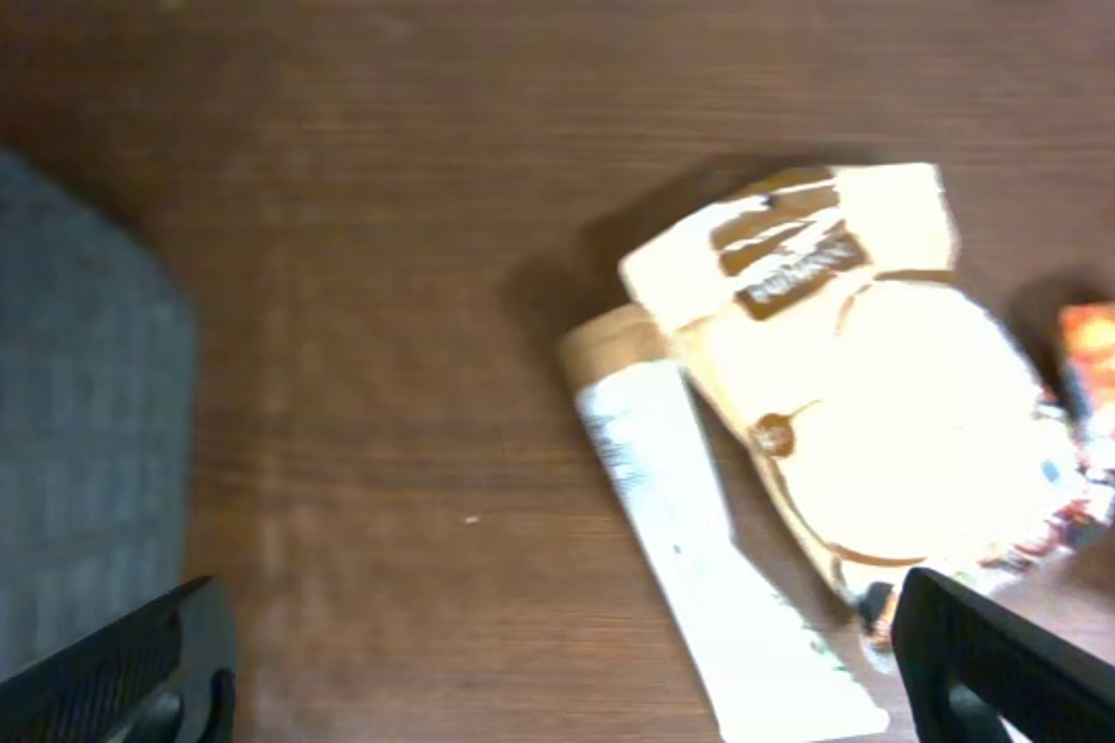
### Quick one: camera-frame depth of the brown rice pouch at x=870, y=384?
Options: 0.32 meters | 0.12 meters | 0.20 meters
0.32 meters

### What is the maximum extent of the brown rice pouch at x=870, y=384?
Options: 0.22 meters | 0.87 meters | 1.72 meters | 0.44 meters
0.22 meters

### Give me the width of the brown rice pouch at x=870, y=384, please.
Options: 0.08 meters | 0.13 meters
0.13 meters

